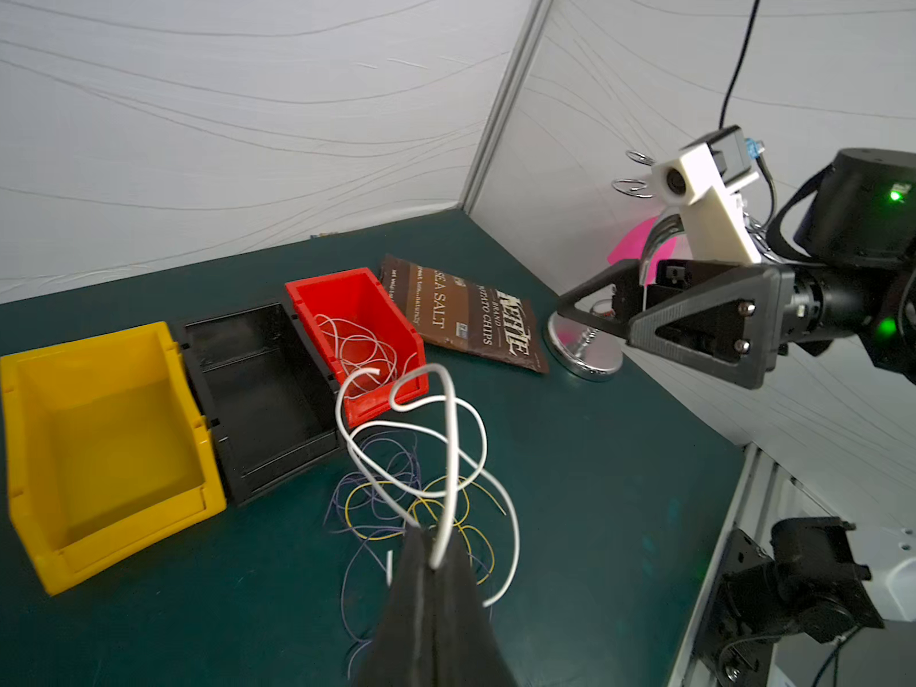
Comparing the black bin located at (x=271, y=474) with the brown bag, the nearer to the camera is the black bin.
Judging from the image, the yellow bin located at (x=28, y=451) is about 18 cm long.
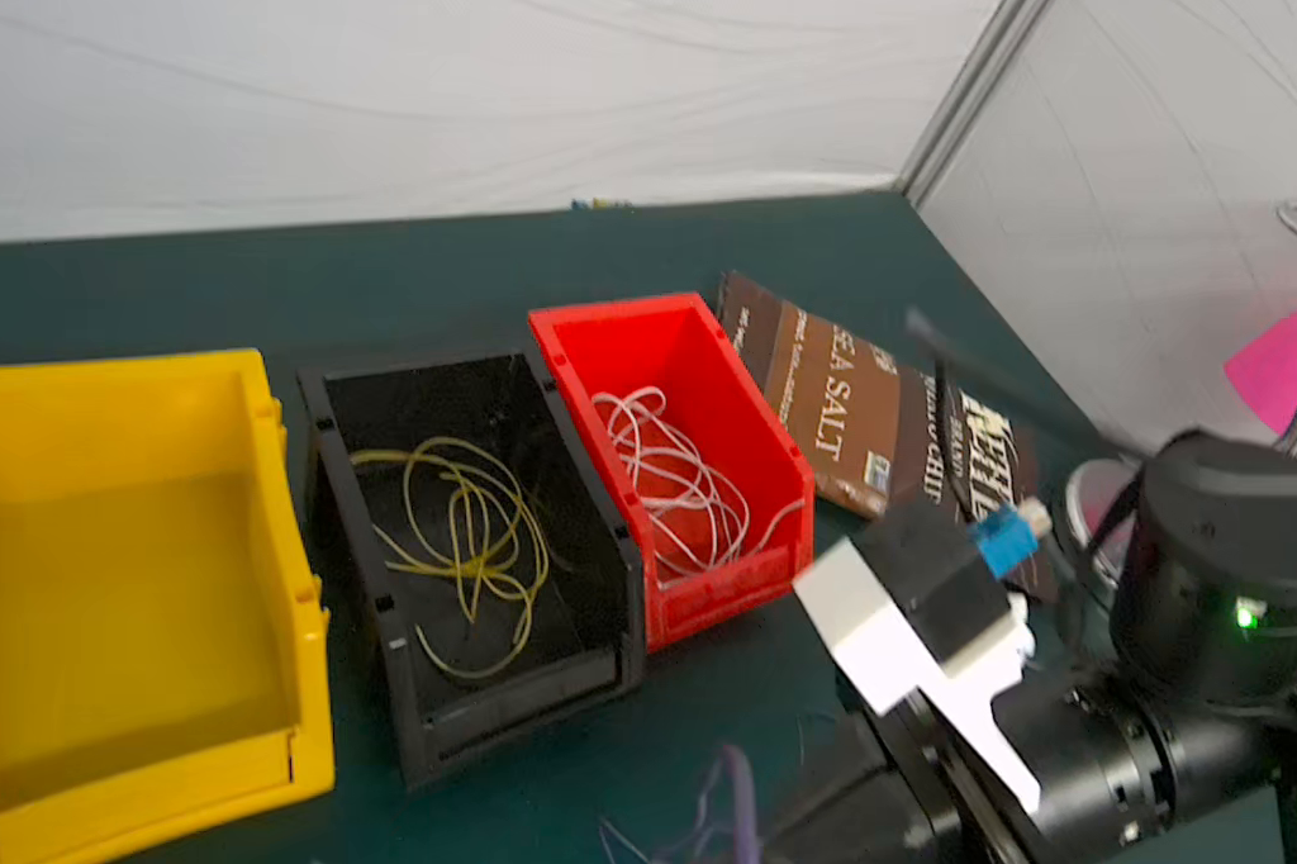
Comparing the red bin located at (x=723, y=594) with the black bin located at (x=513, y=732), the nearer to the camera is the black bin.
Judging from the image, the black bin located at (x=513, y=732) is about 18 cm long.
